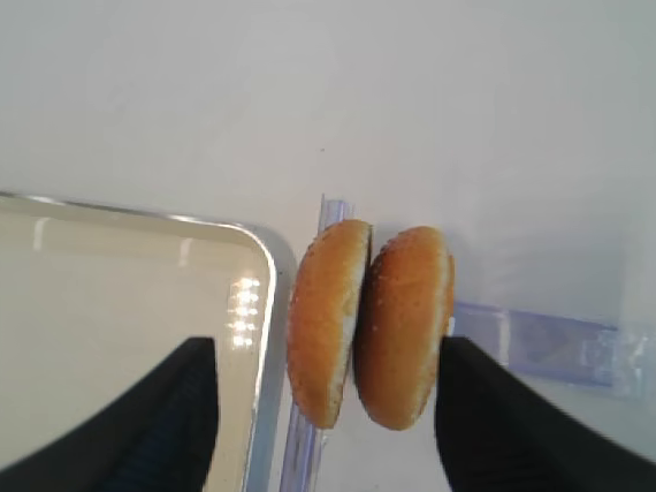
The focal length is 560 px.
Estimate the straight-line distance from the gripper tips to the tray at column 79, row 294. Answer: 26.2 cm.
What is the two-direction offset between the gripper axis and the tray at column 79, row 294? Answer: Left 14.7 cm, down 7.6 cm.
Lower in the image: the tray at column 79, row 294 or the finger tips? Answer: The finger tips.
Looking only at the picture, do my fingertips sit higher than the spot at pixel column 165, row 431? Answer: Yes.
